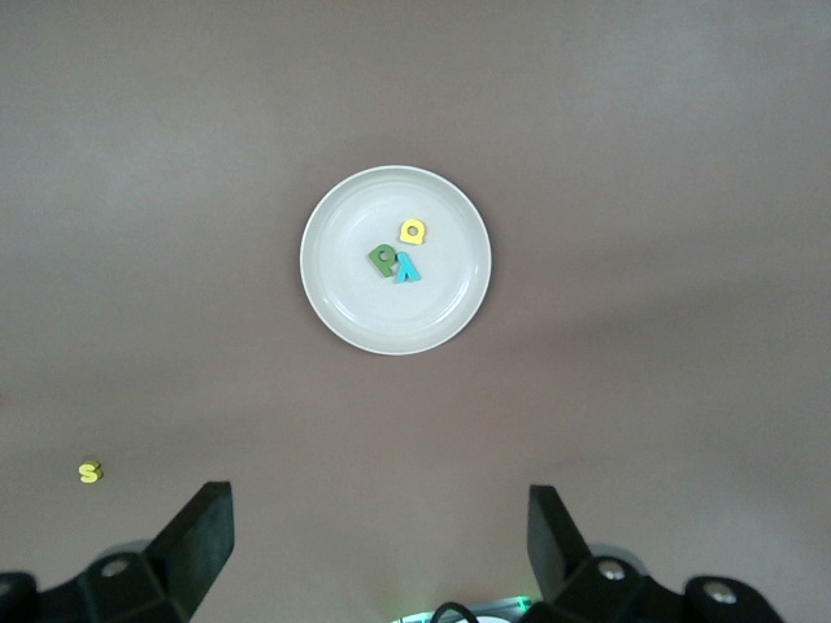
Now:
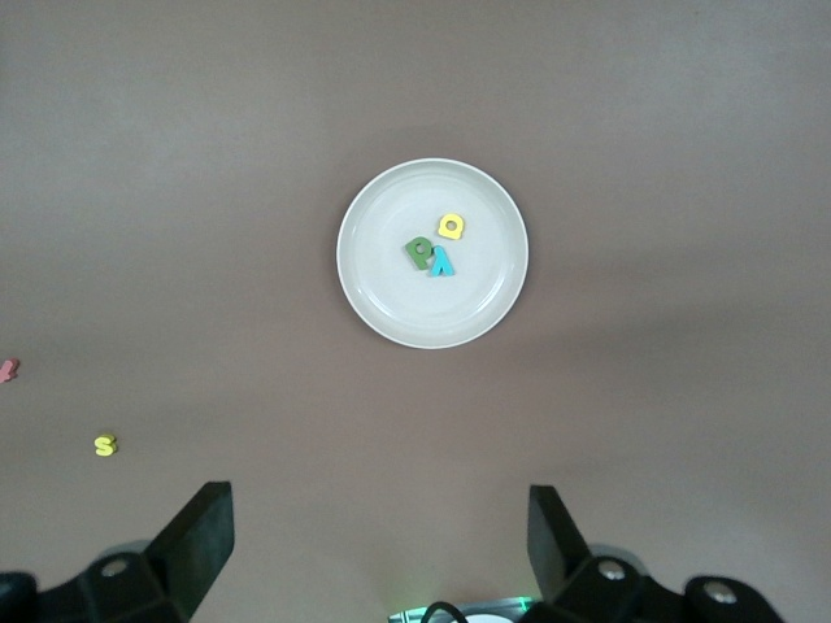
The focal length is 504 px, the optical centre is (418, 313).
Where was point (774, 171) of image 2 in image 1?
[733, 154]
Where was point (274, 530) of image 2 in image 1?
[264, 545]
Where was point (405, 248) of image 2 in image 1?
[369, 257]
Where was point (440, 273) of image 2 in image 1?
[406, 278]
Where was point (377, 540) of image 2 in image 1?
[367, 549]
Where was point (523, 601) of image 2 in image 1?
[522, 601]
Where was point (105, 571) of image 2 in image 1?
on the gripper
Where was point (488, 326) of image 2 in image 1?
[458, 328]
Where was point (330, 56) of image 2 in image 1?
[279, 72]
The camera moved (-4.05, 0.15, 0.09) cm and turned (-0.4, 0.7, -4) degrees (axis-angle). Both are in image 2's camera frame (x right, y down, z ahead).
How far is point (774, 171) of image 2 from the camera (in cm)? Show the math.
In image 1: (733, 154)
Lens distortion: small
Corrected for the turn = (733, 154) rotated by (0.4, -0.7, 4) degrees = (735, 173)
Parallax in x = 735 - 774 = -39 px
Pixels from centre = 735 - 418 = 317 px
Depth = (focal length * move right - pixels from centre * move ahead) / parallax = (504 * (-4.05) - 317 * 0.09) / (-39) = (-2041.2 - 28.53) / (-39) = -2069.73 / (-39) = 53.1 cm
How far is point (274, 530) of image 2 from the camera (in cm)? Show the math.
In image 1: (264, 545)
Lens distortion: small
Corrected for the turn = (264, 545) rotated by (0.4, -0.7, 4) degrees = (242, 530)
Parallax in x = 242 - 274 = -32 px
Pixels from centre = 242 - 418 = -176 px
Depth = (focal length * move right - pixels from centre * move ahead) / parallax = (504 * (-4.05) - (-176) * 0.09) / (-32) = (-2041.2 - (-15.84)) / (-32) = -2025.36 / (-32) = 63.3 cm
